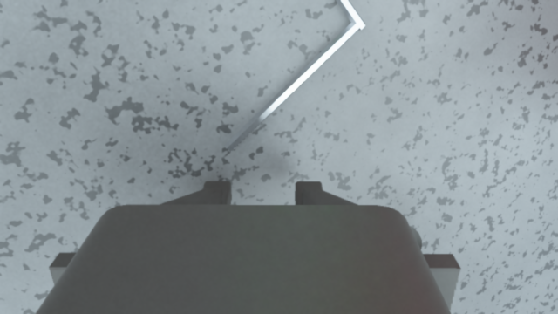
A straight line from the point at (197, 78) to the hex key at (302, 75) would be 3.3 centimetres long.
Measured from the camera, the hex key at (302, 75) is 13.5 centimetres away.
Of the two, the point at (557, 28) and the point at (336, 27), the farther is the point at (557, 28).
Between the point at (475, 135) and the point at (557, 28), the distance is 5.1 centimetres.
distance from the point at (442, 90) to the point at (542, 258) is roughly 11.7 centimetres
